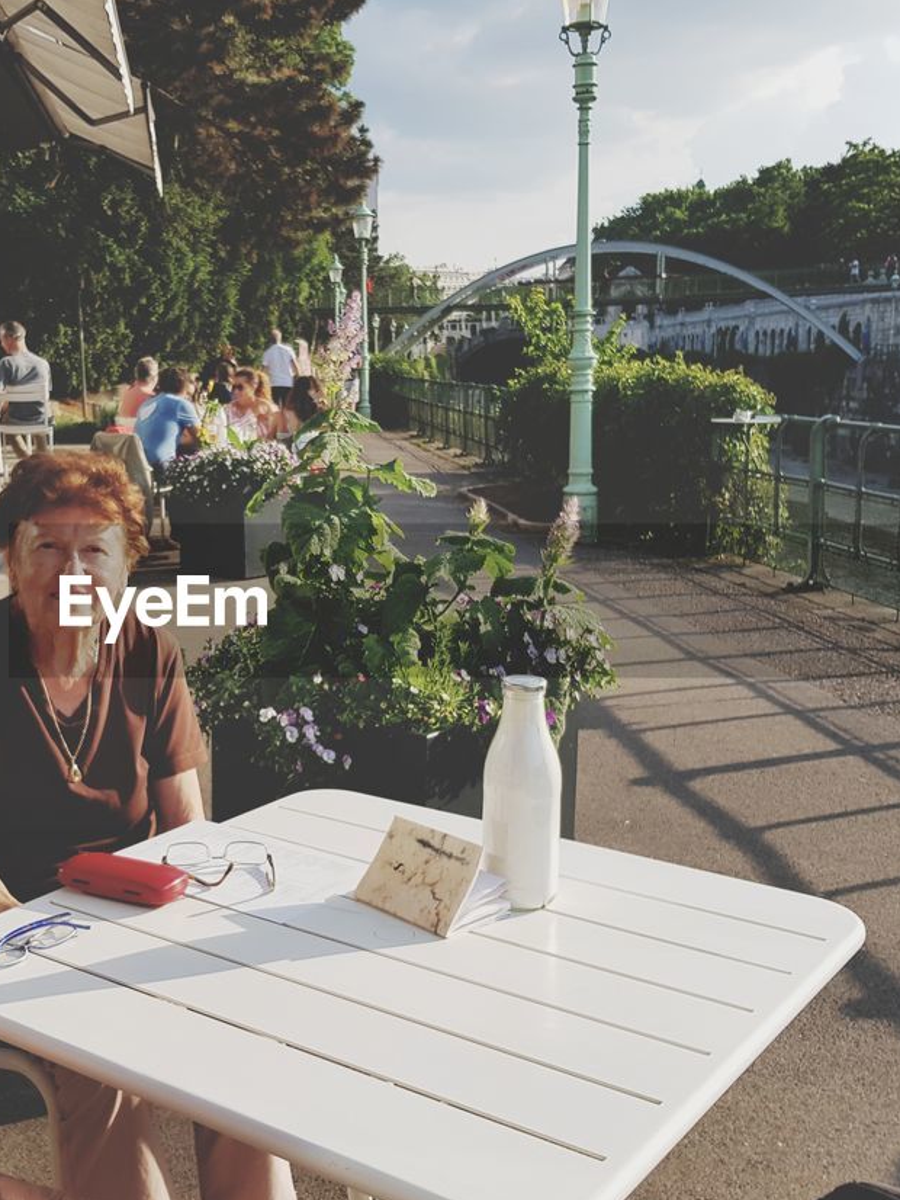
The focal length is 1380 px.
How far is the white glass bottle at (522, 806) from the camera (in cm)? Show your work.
Edges: (526, 675), (519, 910)
Actual size ≈ 34.1 cm
Size in the image = √((526 - 519)² + (910 - 675)²) = 235 px
Depth = focal length · actual size / size in the image = 1380 · 34.1 / 235 = 200.2 cm
